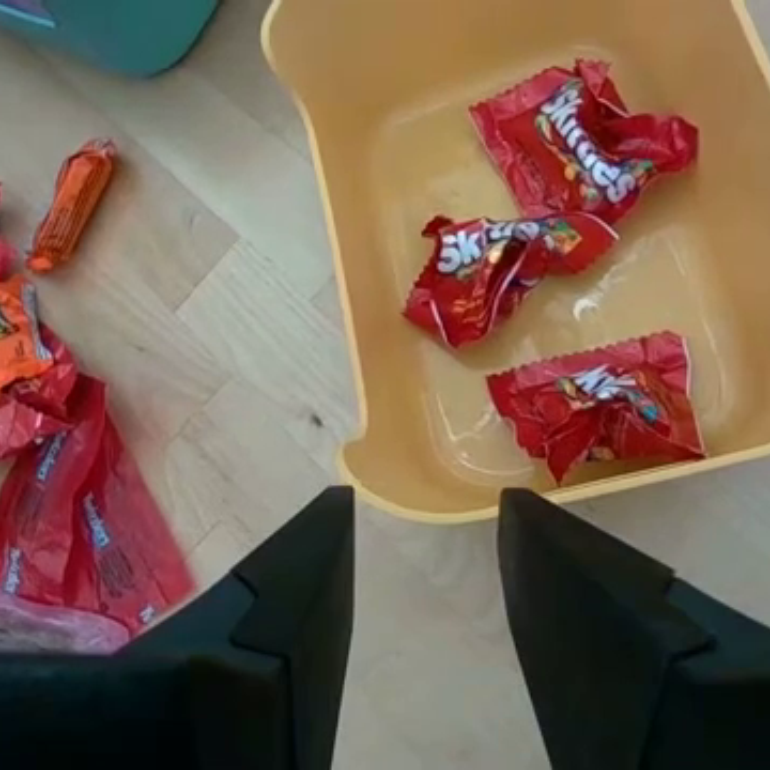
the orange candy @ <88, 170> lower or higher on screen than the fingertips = Higher
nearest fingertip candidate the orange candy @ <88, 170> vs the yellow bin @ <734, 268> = The yellow bin
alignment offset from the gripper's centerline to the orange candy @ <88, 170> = 149 mm to the left / 39 mm up
